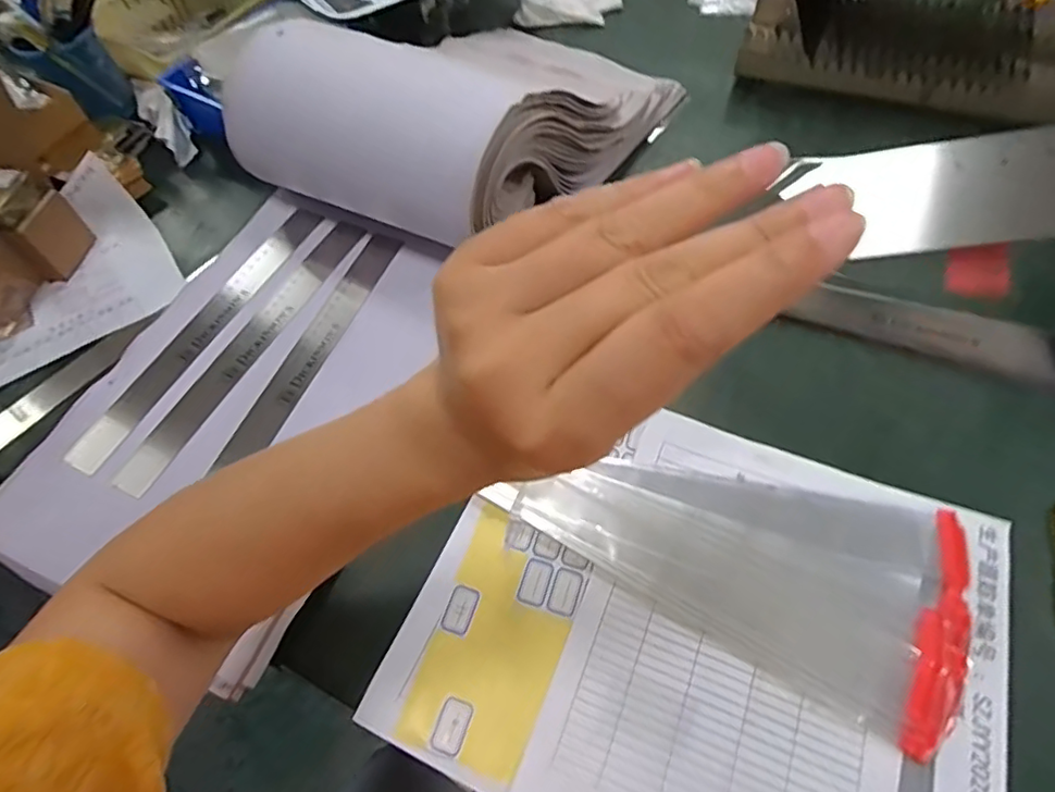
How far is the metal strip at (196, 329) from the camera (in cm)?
53.2
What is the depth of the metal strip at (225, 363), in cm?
52.2
